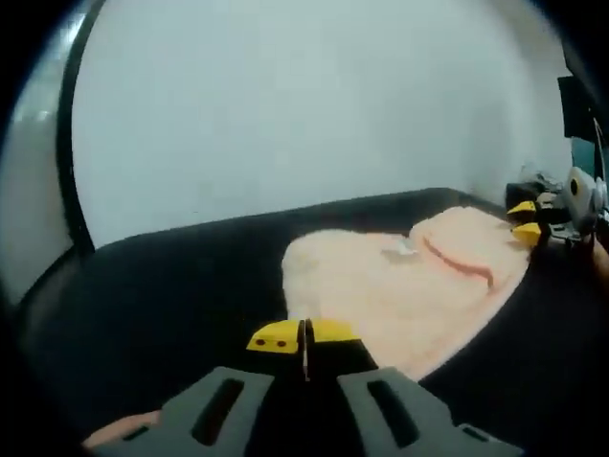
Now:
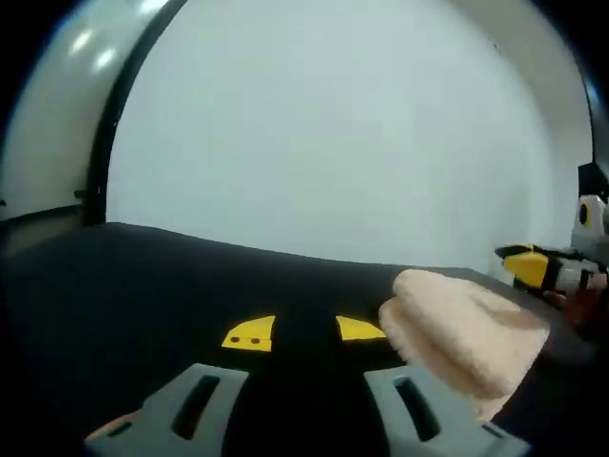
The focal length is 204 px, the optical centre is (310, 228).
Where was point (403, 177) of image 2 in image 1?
[337, 110]
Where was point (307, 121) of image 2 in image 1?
[220, 92]
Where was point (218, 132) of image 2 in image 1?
[150, 137]
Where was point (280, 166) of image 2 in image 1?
[208, 143]
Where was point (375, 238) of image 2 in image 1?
[323, 178]
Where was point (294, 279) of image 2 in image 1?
[232, 243]
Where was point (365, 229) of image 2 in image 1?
[308, 172]
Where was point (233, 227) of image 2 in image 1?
[188, 211]
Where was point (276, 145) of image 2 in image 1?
[199, 126]
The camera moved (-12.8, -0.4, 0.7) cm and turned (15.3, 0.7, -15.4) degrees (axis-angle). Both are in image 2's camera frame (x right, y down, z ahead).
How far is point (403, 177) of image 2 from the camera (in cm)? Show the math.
Same point in image 1: (337, 110)
Lens distortion: too large to triangulate
Depth: about 49.3 cm
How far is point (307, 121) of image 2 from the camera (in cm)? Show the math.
Same point in image 1: (220, 92)
Lens distortion: too large to triangulate
Depth: about 42.6 cm
